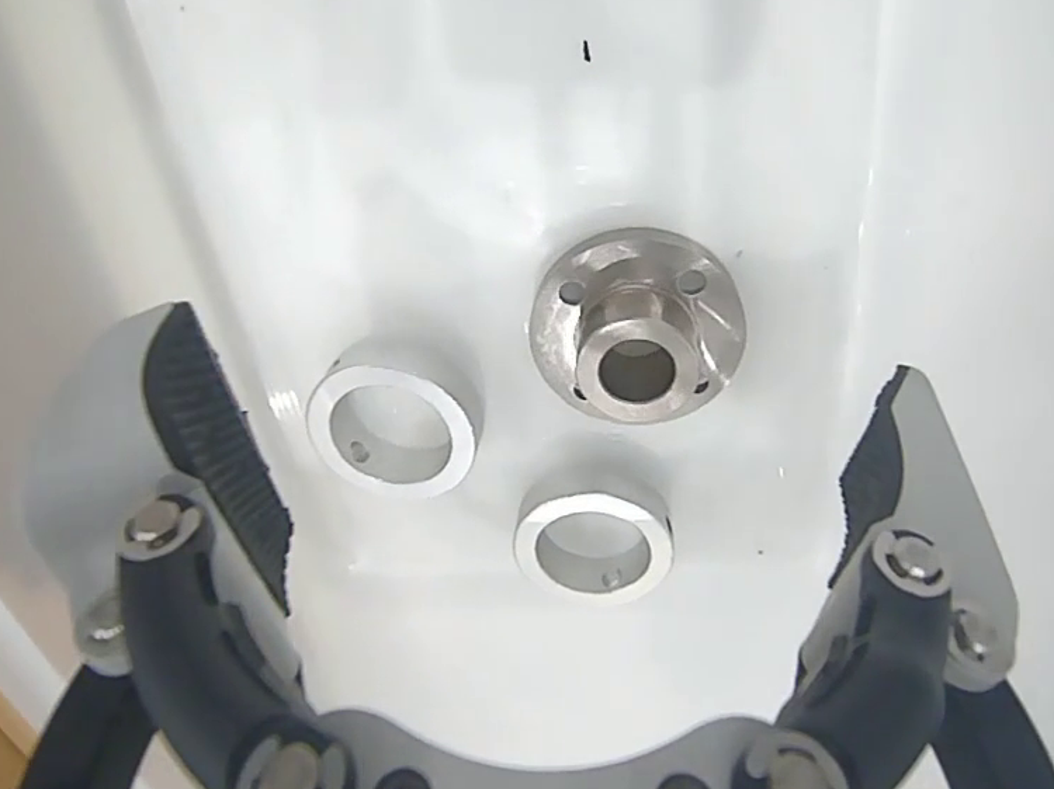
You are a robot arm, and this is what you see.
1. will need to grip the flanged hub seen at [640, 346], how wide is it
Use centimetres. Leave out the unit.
5.5
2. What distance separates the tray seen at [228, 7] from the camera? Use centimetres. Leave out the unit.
15.3
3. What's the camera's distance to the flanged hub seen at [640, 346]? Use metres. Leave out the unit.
0.166
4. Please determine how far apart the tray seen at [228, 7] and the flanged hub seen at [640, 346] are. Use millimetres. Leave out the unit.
126
